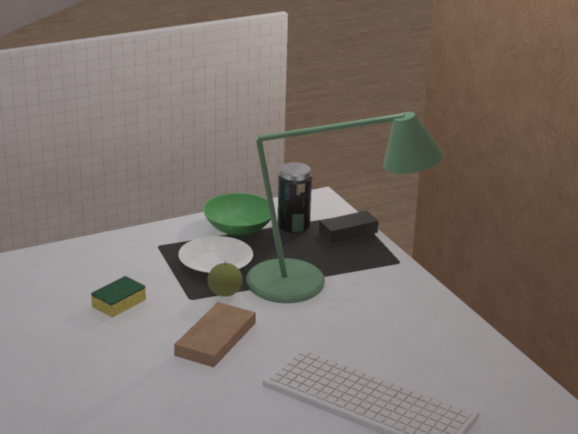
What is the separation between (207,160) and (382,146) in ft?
7.696

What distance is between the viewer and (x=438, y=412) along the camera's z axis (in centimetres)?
215.9

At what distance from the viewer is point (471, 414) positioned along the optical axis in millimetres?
2159

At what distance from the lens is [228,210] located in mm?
2800

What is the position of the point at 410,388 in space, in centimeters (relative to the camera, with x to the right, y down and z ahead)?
(21.3, 30.0, 222.3)

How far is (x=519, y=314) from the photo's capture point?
2.804 metres

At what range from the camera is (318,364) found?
7.468 feet

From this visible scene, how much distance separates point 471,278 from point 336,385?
826 millimetres

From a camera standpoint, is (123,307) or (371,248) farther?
(371,248)

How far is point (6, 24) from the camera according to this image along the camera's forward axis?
6431 millimetres

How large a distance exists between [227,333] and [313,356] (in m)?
0.169

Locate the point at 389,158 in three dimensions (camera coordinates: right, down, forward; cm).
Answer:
(18.5, -10.8, 235.1)

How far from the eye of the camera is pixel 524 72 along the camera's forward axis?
261.9 cm

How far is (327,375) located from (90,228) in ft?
3.173

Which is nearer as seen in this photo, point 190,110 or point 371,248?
point 371,248

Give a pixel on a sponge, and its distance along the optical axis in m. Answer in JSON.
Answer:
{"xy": [118, 296], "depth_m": 2.436}

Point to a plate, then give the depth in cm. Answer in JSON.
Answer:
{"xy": [214, 252], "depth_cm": 265.4}

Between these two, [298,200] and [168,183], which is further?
[168,183]

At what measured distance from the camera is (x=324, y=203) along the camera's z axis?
287.8 cm
